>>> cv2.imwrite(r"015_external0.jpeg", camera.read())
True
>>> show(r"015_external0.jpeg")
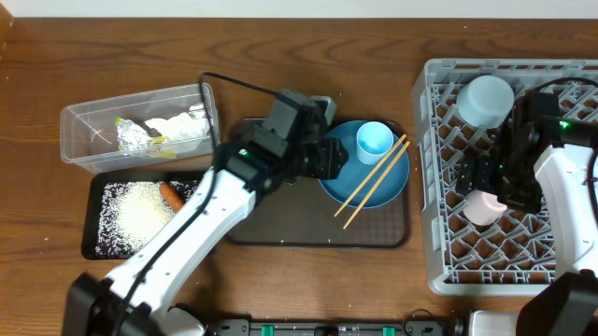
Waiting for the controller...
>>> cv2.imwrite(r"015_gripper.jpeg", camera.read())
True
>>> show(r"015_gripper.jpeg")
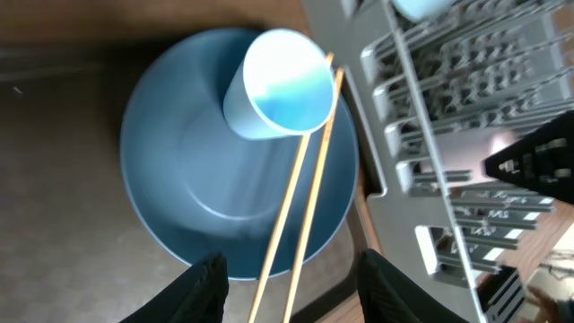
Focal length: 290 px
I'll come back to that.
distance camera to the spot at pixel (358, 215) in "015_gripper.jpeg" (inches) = 12.7
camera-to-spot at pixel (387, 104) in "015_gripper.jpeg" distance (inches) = 11.5
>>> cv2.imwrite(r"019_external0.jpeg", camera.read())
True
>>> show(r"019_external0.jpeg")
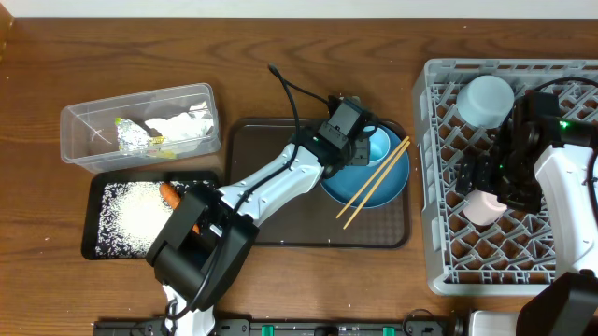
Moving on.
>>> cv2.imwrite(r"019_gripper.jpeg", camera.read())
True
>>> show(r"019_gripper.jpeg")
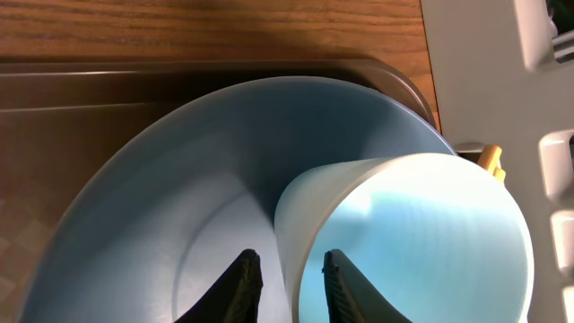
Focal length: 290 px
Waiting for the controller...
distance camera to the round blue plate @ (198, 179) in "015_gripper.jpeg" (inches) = 10.0
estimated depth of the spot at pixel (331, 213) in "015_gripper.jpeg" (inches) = 10.7
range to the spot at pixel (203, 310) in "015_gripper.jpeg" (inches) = 3.1
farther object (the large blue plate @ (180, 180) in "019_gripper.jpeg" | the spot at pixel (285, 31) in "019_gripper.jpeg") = spot at pixel (285, 31) in "019_gripper.jpeg"
